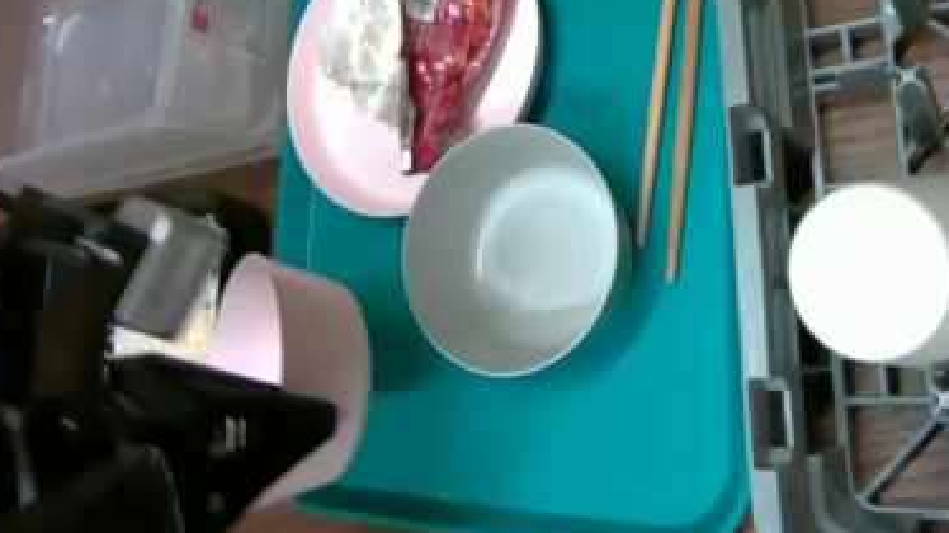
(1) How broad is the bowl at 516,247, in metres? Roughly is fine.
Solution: About 0.11 metres
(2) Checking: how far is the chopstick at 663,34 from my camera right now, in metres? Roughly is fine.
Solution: About 0.42 metres
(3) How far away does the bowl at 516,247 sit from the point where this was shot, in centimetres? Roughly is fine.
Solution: About 44 centimetres
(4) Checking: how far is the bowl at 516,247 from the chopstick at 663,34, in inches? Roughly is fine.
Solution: About 5 inches
